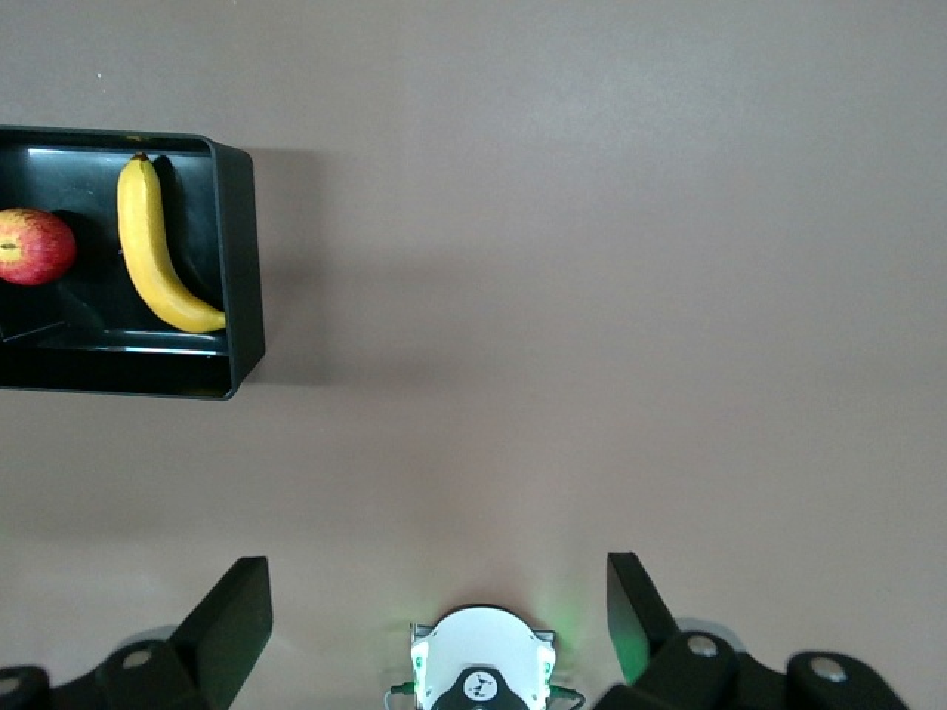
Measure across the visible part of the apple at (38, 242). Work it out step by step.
Physical size ≈ 7.3 cm
Edges: (38, 210), (38, 284)
Apparent size = 284 - 210 = 74 px
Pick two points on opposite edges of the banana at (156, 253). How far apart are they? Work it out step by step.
Physical size ≈ 16.4 cm
Edges: (120, 177), (194, 331)
Apparent size = √((194 - 120)² + (331 - 177)²) = 171 px
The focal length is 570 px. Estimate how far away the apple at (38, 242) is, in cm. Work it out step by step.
Distance from the camera = focal length × physical size / apparent size = 570 × 7.3 / 74 = 56.2 cm
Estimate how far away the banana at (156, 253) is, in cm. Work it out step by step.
Distance from the camera = focal length × physical size / apparent size = 570 × 16.4 / 171 = 54.7 cm
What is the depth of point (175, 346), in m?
0.644
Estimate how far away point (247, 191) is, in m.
0.567
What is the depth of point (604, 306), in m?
0.612
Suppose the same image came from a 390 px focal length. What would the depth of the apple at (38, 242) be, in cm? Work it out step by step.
Distance from the camera = focal length × physical size / apparent size = 390 × 7.3 / 74 = 38.5 cm
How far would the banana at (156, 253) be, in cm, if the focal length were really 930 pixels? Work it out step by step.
Distance from the camera = focal length × physical size / apparent size = 930 × 16.4 / 171 = 89.2 cm
